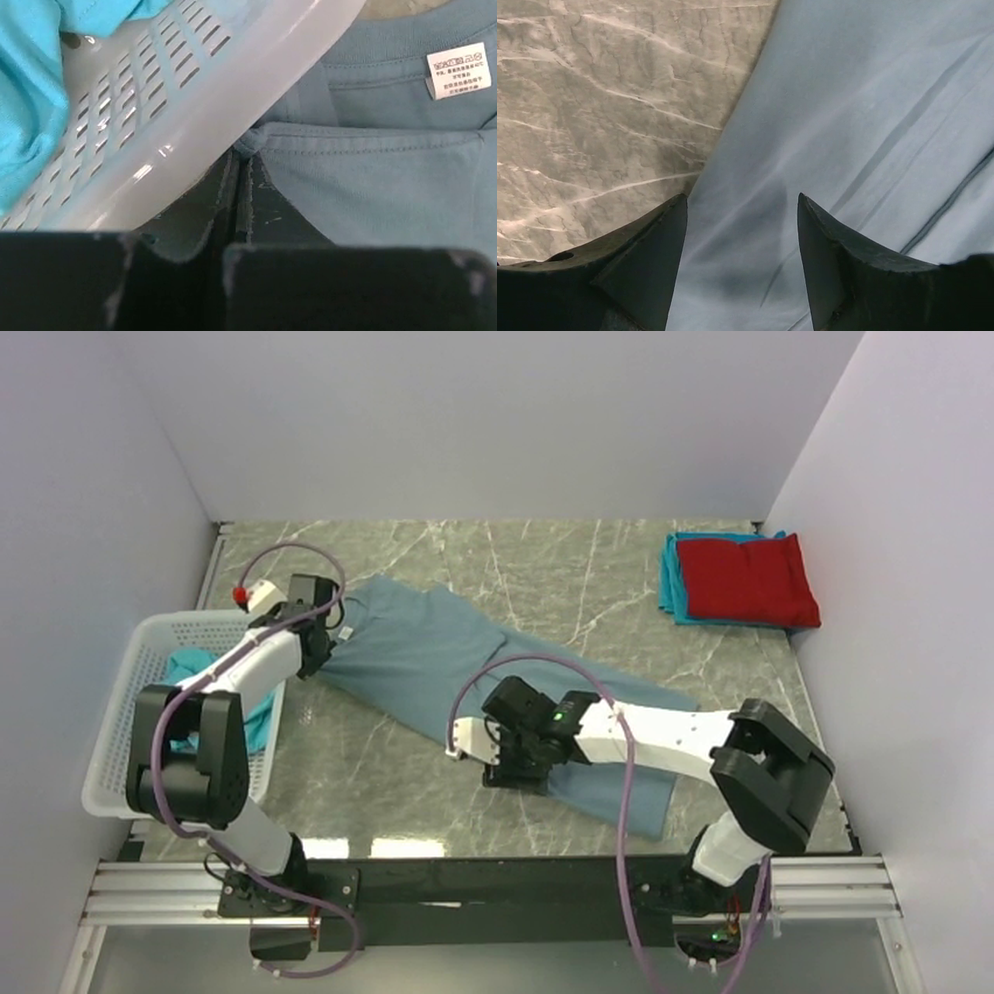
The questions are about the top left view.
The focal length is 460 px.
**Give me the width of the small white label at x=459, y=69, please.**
About 1.1 inches.

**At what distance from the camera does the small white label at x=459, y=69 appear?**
About 8.1 inches.

